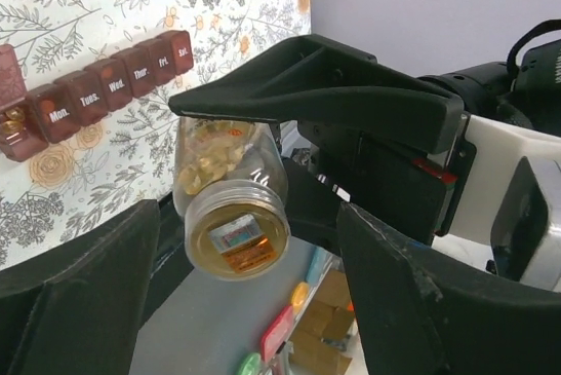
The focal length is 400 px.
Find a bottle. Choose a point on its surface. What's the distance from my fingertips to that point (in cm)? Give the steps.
Where the fingertips would meet: at (247, 210), depth ≈ 14.9 cm
Bottle: at (231, 176), depth ≈ 15.5 cm
Ahead = object depth - fingertip depth = 15.5 - 14.9 = 0.6 cm
Right of the fingertips ≈ -0.6 cm
Down from the fingertips ≈ -1.3 cm
Distance = √(ahead² + right² + down²) = √(0.6² + (-0.6)² + (-1.3)²) = 1.6 cm
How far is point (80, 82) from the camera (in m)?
0.31
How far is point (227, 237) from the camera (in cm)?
14.7
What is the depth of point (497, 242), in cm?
15.8
